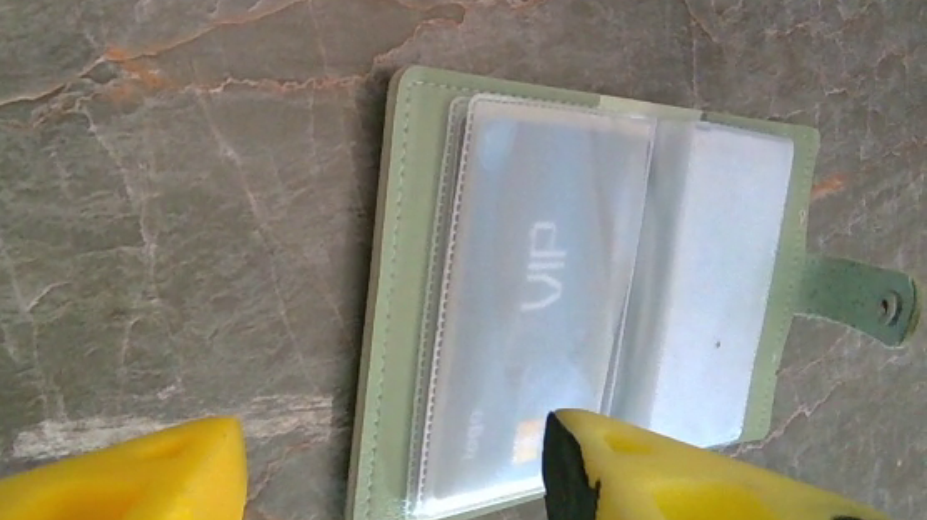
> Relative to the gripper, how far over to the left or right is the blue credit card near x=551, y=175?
35 millimeters right
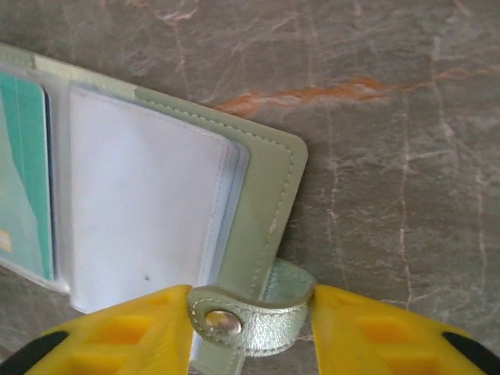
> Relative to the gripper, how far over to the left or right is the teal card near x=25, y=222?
103 millimeters left
